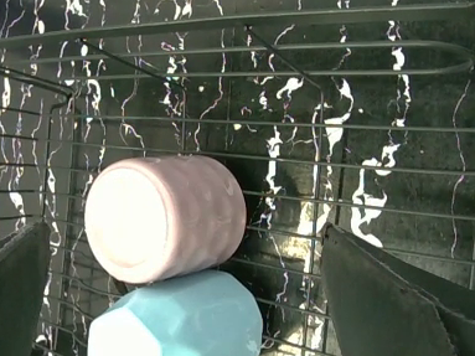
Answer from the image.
how much to nudge the hand left or right for the mauve cup seen at x=164, y=217
(Unit: millimetres) A rough figure will do.

Approximately 12 mm to the left.

From the fingertips, how far forward (along the gripper axis) is the mauve cup seen at x=164, y=217, in millimetres? A rough figure will do.

About 92 mm, forward only.

